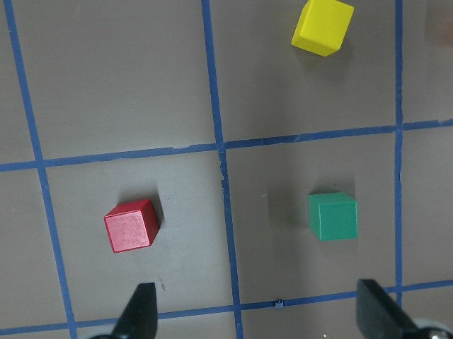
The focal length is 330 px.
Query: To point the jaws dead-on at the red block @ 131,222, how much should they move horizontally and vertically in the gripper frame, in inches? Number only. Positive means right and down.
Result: [-5.2, 1.3]
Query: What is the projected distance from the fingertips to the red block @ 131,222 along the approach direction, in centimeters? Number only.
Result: 23.4
